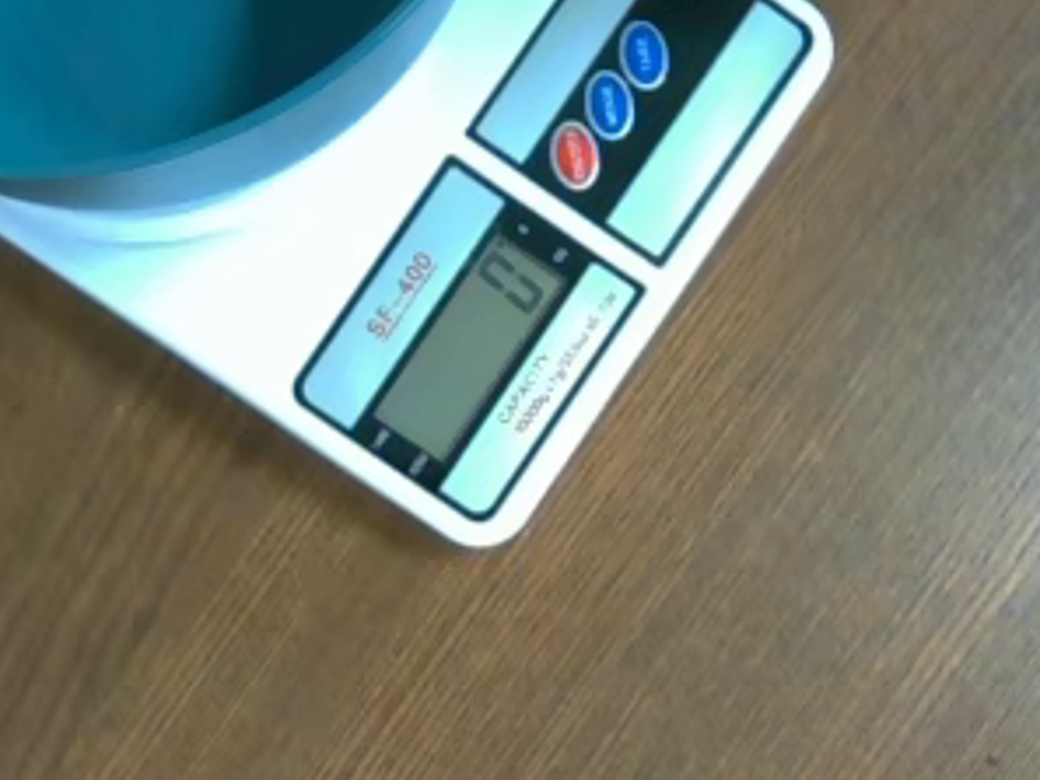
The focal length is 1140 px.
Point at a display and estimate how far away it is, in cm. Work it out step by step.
Location: (495, 309)
Opposite edges: (406, 440), (532, 255)
Size in the image = sqrt((532 - 406)**2 + (440 - 255)**2) = 224 px
Actual size ~ 5.3 cm
Depth = focal length * actual size / size in the image = 1140 * 5.3 / 224 = 27.0 cm
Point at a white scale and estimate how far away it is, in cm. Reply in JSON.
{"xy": [418, 292], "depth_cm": 26.6}
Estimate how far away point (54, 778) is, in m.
0.285
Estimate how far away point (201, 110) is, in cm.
25.5
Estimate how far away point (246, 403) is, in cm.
26.7
